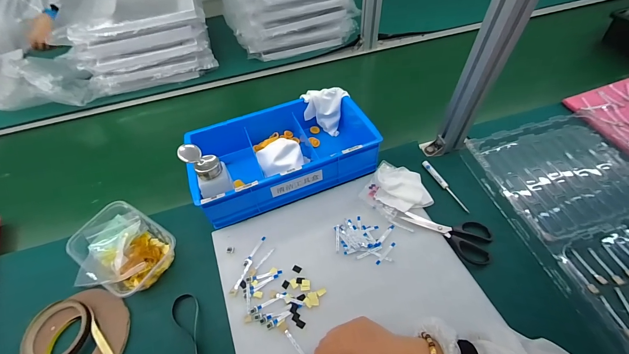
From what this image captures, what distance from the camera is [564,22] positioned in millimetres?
1077

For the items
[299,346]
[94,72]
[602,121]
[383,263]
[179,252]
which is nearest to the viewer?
[299,346]

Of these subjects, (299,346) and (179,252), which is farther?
(179,252)

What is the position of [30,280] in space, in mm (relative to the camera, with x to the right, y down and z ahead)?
(-555, 202, 560)

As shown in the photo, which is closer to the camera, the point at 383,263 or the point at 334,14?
the point at 383,263

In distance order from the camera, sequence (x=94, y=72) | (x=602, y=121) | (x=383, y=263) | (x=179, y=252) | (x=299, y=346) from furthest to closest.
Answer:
(x=94, y=72), (x=602, y=121), (x=179, y=252), (x=383, y=263), (x=299, y=346)

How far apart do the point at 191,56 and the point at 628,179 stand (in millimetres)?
1023

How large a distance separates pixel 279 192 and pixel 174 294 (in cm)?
24.2

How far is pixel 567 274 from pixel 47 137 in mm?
1230

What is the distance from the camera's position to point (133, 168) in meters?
0.92

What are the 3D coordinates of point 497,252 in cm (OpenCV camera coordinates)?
(33.0, 13.6, 51.7)

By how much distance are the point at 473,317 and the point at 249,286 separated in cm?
33.6

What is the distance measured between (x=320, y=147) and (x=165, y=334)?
45.0 centimetres

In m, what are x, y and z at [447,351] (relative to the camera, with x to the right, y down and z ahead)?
(0.157, 0.206, 0.339)

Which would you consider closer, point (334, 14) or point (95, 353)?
point (95, 353)

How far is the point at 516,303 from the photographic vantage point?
48.4cm

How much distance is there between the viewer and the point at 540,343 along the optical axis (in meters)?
0.38

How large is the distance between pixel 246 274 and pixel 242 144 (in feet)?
0.92

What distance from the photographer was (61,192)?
0.84 meters

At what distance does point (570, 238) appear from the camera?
1.524 ft

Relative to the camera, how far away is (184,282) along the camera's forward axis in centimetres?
49.0

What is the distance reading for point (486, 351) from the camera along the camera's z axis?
1.149ft

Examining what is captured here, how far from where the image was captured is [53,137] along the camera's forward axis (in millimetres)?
816
